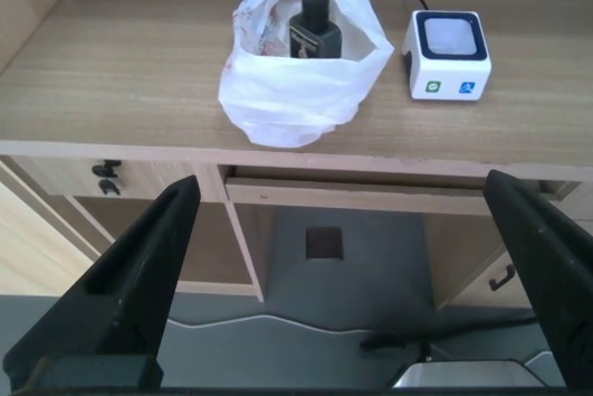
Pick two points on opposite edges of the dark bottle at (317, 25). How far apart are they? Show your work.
Actual span ≈ 5.4 cm
Opposite edges: (289, 25), (335, 25)
Span in pixels = 335 − 289 = 46 px
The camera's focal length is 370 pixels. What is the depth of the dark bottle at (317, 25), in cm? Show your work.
Depth = focal length × actual span ÷ span in pixels = 370 × 5.4 ÷ 46 = 43.4 cm
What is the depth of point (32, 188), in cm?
57.3
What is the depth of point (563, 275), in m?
0.09
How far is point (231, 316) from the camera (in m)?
1.05
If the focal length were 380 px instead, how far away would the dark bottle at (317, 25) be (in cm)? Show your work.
Depth = focal length × actual span ÷ span in pixels = 380 × 5.4 ÷ 46 = 44.6 cm
